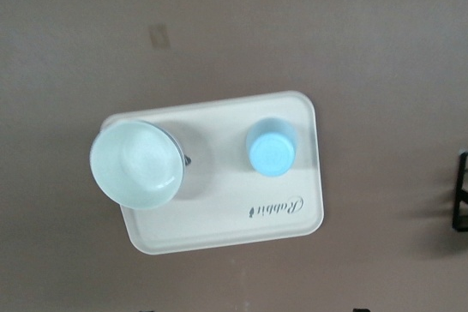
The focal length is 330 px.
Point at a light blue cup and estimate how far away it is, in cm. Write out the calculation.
Position in the image: (271, 140)
Edge pixels: (247, 147), (296, 147)
Span in pixels = 296 - 247 = 49 px
Real span ≈ 6.0 cm
Distance = focal length × real span / span in pixels = 330 × 6.0 / 49 = 40.4 cm
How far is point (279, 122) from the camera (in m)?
0.464
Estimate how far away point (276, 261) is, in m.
0.556
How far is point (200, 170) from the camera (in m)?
0.502
